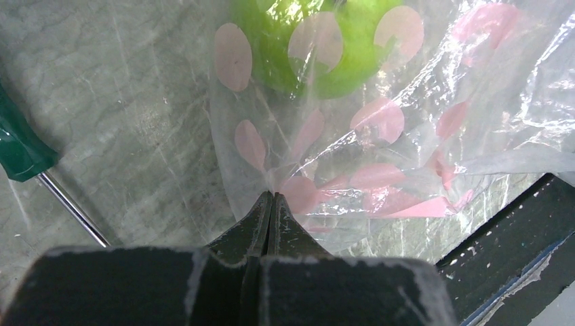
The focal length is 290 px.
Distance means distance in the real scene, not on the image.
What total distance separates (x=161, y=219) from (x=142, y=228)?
11mm

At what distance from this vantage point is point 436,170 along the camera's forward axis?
0.689 feet

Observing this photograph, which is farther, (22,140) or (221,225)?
(221,225)

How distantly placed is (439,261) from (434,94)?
13.8cm

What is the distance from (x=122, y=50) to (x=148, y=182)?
7.1 cm

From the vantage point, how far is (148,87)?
158 millimetres

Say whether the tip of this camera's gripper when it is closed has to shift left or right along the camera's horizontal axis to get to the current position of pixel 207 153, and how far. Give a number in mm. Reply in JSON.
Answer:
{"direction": "left", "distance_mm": 40}

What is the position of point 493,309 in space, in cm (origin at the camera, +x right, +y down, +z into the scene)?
(18.6, 12.9, 25.9)

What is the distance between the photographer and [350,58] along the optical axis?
13.4 cm

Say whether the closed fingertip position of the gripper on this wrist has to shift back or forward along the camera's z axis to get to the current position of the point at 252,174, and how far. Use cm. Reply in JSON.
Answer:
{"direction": "forward", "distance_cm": 2.5}

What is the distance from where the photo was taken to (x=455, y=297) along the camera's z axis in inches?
9.81

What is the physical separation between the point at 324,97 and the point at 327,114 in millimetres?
15

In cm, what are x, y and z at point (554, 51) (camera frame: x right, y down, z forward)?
(19.4, -8.2, 21.0)

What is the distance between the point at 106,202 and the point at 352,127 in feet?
0.481

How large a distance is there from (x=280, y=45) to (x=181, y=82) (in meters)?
0.064

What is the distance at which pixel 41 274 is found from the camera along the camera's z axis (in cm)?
3.2

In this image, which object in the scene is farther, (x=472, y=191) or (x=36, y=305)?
(x=472, y=191)

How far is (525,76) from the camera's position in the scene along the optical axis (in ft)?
0.695

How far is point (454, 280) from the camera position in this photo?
24.6 cm

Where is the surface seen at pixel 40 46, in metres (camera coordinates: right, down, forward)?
(-0.120, -0.058, 0.141)

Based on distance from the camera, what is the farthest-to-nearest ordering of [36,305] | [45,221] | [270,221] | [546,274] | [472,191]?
[546,274] > [472,191] > [45,221] > [270,221] > [36,305]

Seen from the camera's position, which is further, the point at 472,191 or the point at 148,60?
the point at 472,191

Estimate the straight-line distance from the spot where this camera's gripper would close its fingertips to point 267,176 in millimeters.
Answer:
21

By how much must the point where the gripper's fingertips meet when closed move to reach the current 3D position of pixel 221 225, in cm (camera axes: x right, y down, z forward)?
(-3.4, 2.0, 3.2)

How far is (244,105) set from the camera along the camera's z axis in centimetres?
16.6

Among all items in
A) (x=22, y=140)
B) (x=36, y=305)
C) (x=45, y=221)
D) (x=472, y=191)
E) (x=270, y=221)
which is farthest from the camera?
(x=472, y=191)

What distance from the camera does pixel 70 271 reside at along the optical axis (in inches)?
1.27
